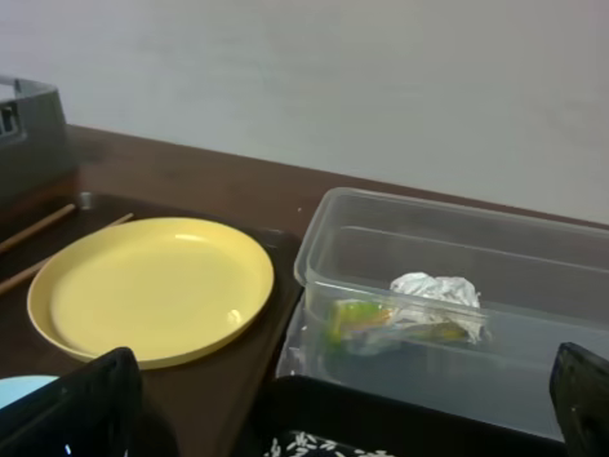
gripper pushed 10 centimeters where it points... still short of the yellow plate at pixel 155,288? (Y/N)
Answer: Y.
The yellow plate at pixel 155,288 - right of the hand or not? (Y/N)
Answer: N.
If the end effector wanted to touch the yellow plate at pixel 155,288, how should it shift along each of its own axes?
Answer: Left by 15.8 centimeters; down by 12.3 centimeters; forward by 23.3 centimeters.
